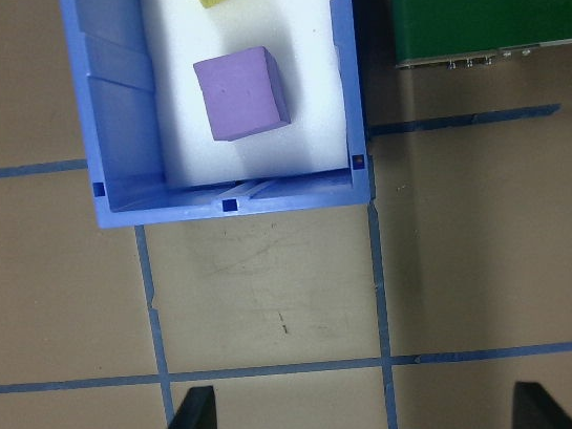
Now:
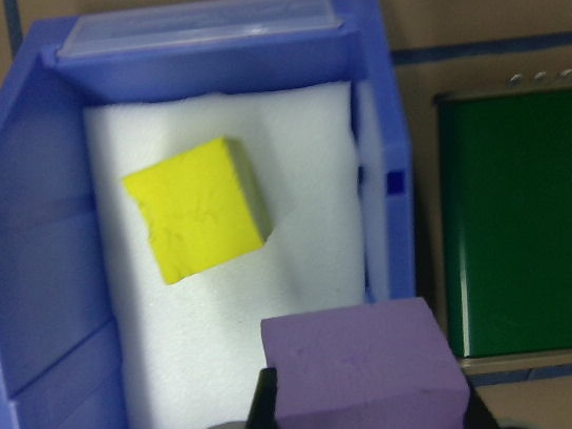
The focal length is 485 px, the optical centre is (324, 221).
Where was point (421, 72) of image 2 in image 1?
out of view
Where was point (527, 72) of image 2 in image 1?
out of view
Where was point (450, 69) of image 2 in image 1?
out of view
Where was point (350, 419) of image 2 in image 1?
out of view
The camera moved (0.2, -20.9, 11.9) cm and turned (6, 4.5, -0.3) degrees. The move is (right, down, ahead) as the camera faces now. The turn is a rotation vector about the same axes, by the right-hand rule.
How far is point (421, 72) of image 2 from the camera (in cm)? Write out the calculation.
Same point in image 1: out of view, so can't triangulate
Depth ≈ 33.5 cm
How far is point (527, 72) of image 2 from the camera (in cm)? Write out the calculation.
Same point in image 1: out of view, so can't triangulate
Depth ≈ 33.5 cm
